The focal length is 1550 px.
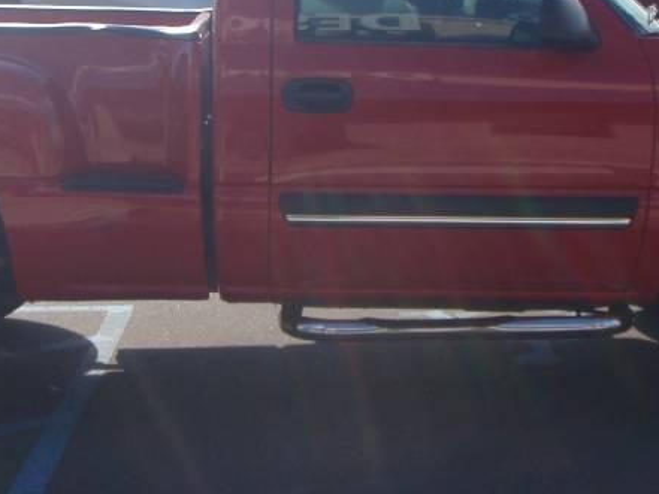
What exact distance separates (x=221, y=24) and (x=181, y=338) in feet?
6.47

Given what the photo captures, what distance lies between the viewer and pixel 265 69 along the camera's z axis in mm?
5369

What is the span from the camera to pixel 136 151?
548 centimetres

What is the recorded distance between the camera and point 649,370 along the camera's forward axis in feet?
21.3

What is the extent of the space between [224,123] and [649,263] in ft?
5.27

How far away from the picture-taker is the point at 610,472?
17.6 feet

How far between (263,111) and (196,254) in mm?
580

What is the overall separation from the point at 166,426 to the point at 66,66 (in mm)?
1399

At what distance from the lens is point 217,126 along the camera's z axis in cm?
539

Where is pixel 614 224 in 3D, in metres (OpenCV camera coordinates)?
(1.01, -0.08, 5.52)

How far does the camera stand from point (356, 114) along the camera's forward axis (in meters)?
5.36

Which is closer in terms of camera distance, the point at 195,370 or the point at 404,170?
the point at 404,170

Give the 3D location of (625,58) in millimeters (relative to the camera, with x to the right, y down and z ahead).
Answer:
(1045, -665, 5459)

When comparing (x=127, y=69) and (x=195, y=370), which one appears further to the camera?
(x=195, y=370)

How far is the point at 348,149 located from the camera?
5.39 meters

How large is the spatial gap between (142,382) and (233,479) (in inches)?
45.5

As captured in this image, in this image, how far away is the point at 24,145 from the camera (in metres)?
5.40

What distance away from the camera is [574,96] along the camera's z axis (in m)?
5.42

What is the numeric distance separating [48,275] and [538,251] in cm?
177

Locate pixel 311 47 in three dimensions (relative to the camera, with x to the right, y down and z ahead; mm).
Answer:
(-63, -702, 5395)

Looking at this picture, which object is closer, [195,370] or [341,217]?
[341,217]
